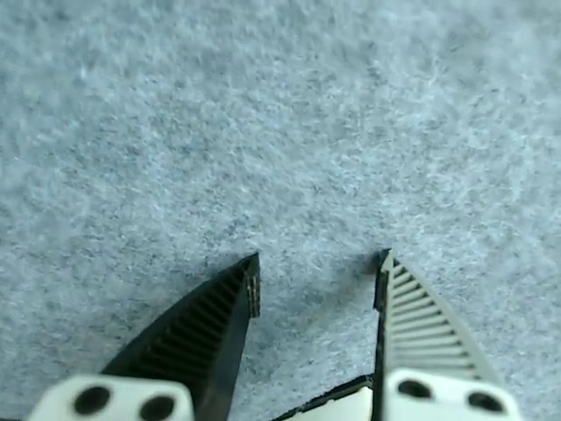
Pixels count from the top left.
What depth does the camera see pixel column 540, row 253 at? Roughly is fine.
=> around 6 inches
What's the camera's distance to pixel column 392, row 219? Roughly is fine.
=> around 6 inches
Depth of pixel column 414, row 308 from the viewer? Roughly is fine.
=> around 4 inches
